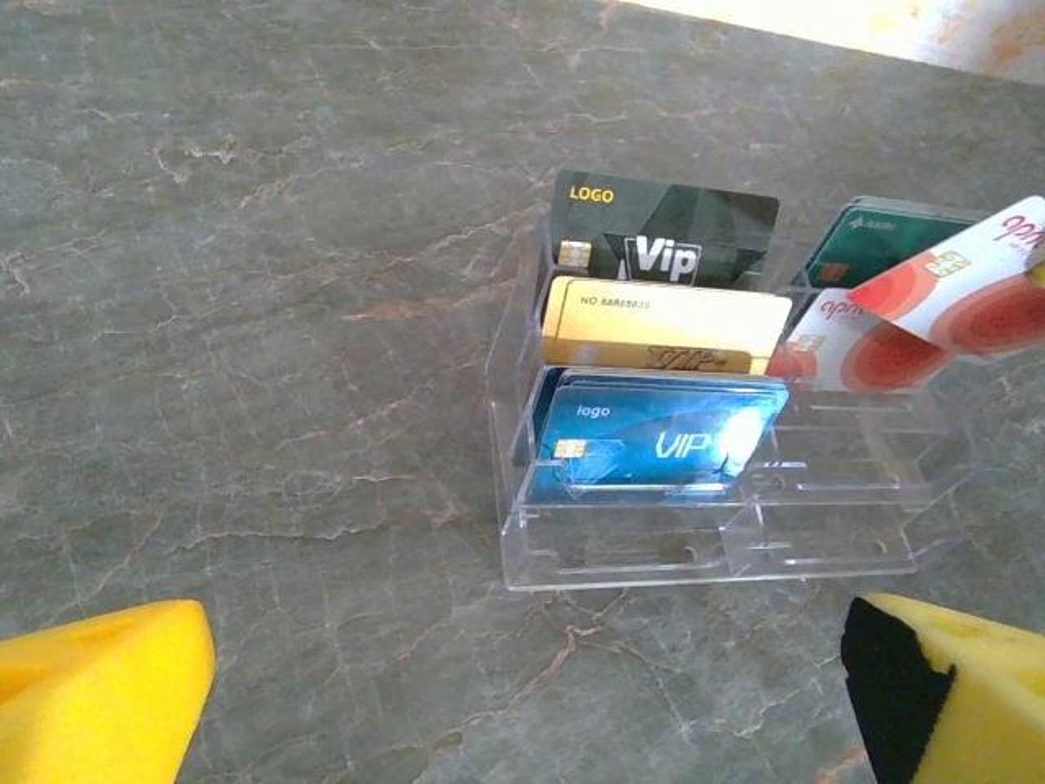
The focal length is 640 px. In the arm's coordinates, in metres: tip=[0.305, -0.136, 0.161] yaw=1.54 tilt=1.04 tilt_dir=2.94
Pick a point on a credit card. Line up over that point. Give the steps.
Credit card: pixel (600, 322)
Where the gripper would land: (405, 725)
Error right in the picture ~ 0.045 m
Error up in the picture ~ 0.116 m
Picture right, in the arm's axes = (cos(yaw), sin(yaw)) = (cos(1.54), sin(1.54)) = (0.031, 1.000)
Picture up, in the arm's axes = (-sin(yaw), cos(yaw)) = (-1.000, 0.031)
Move = error right * picture right + error up * picture up = 0.045 * (0.031, 1.000) + 0.116 * (-1.000, 0.031) = (-0.115, 0.049) m
Goal = tip + move = (0.305, -0.136) + (-0.115, 0.049) = (0.190, -0.087) m
Distance to move = sqrt((-0.115)**2 + 0.049**2) = 0.125 m
Lined up to begin with (within 0.02 m)? 0.125 >= 0.02, so no
